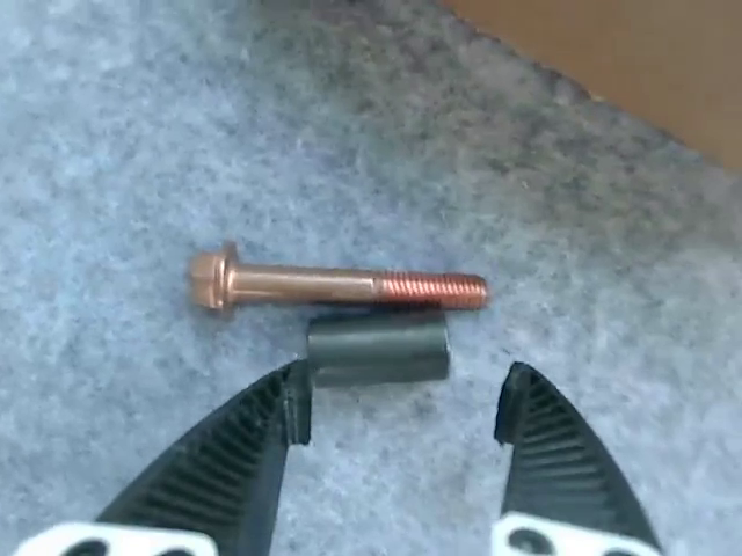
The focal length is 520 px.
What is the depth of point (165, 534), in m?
0.076
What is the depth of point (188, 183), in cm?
15.0
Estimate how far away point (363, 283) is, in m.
0.137
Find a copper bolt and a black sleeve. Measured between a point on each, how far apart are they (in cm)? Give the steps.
Copper bolt: at (337, 286), depth ≈ 13.6 cm
Black sleeve: at (379, 351), depth ≈ 13.4 cm
Offset across the image ≈ 2.0 cm
Depth offset = 13.6 − 13.4 = 0.2 cm
Distance = √(offset across the image² + depth offset²) = √(2.0² + 0.2²) = 2.0 cm
